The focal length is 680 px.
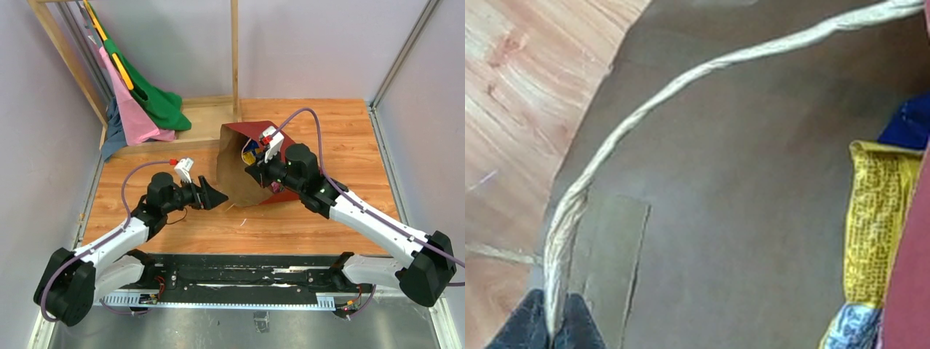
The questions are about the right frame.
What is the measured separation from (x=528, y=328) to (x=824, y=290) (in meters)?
0.254

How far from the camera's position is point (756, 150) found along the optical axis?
341 millimetres

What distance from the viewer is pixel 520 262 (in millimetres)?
379

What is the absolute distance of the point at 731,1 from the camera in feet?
0.896

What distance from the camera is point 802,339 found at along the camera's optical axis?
0.340m

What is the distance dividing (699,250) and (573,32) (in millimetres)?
194

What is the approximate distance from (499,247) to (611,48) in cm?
15.1

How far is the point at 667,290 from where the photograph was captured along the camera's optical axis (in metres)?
0.333

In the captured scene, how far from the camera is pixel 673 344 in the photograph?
1.073ft

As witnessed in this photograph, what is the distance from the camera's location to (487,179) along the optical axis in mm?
410

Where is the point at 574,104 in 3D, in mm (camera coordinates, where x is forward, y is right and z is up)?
(431, -78, 44)

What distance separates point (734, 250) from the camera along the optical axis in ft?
1.128

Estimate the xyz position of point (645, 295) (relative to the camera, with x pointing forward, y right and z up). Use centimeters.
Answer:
(32.9, -2.6, -5.9)

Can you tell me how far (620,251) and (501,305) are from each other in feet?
0.311

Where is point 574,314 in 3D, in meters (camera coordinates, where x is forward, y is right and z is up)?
(0.122, -0.022, -0.026)

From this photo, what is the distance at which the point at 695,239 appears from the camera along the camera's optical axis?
1.117 ft

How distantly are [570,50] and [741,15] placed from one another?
0.198 m
